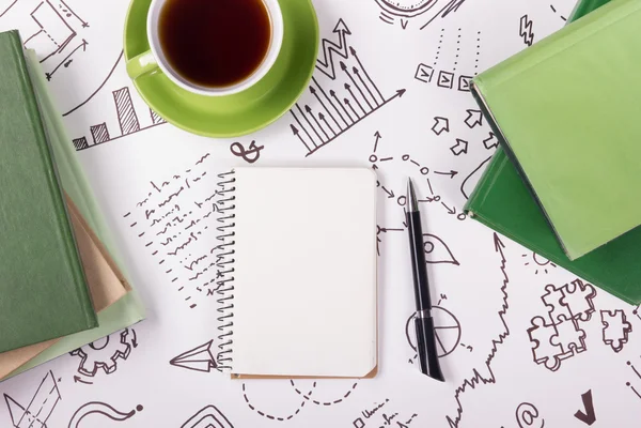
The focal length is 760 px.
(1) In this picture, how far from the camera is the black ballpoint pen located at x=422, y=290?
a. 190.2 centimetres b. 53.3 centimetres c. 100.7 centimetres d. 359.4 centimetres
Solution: b
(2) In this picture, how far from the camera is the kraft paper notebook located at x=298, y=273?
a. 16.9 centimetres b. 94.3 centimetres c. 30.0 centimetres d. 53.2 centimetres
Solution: d
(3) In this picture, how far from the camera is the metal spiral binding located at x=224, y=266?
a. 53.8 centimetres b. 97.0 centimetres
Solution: a
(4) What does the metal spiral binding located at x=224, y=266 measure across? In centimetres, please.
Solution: 1.2 centimetres
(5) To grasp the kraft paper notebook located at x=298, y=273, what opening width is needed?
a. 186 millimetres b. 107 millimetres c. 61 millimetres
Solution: b
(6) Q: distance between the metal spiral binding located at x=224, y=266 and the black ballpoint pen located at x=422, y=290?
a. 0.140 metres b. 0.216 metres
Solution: a
